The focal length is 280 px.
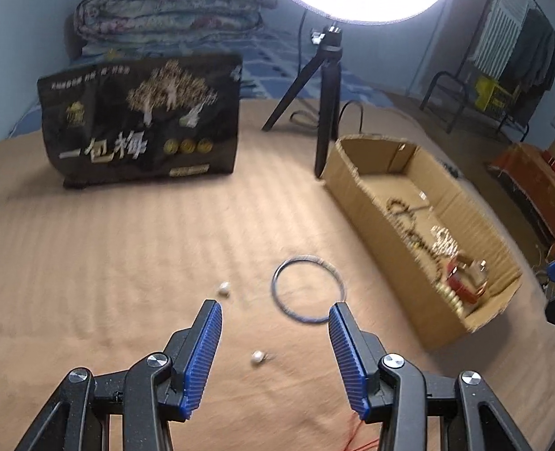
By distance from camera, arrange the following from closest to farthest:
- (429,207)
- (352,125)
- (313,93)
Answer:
1. (429,207)
2. (352,125)
3. (313,93)

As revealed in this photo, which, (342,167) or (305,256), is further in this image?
(342,167)

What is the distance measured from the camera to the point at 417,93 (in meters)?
1.886

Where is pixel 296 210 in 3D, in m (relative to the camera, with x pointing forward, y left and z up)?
(0.315, -0.021, 0.017)

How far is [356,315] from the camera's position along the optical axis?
0.786ft

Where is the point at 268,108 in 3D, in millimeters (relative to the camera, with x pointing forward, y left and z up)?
(475, 16, 216)

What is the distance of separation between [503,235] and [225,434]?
538 mm

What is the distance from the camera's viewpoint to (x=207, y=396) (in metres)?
0.172

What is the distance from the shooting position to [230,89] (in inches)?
10.45

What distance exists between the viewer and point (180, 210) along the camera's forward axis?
0.932 ft

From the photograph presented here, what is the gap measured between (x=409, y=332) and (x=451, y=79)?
2.189 metres

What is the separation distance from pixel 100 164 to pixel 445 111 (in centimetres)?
242.6

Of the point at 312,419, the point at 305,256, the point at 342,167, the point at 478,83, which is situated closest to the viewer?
the point at 312,419

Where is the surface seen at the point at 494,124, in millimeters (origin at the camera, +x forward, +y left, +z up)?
(2130, -2357, 1131)

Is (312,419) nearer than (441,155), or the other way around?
(312,419)

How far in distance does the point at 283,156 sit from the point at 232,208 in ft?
0.422

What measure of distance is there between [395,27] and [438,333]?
199.3cm

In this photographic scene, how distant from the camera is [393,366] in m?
0.069

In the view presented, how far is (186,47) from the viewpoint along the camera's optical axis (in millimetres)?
745

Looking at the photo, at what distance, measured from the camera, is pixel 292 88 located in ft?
1.176

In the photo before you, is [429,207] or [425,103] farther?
[425,103]

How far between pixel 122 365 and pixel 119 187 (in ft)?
0.682

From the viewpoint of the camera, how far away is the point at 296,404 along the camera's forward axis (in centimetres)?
17.9
